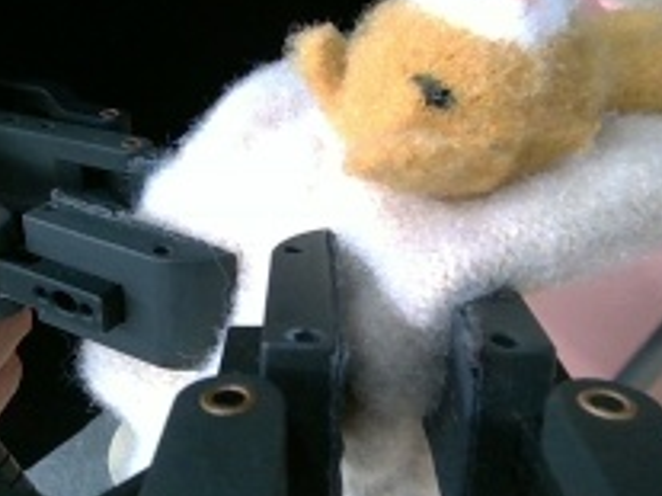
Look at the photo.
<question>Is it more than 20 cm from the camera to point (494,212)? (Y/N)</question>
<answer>N</answer>
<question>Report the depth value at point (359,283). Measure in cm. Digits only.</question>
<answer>9.4</answer>
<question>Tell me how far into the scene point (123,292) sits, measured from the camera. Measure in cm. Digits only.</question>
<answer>12.5</answer>
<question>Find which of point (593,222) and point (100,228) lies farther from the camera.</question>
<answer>point (100,228)</answer>
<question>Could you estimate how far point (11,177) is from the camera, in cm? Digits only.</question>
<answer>17.3</answer>
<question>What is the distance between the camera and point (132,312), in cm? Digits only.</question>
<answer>12.6</answer>
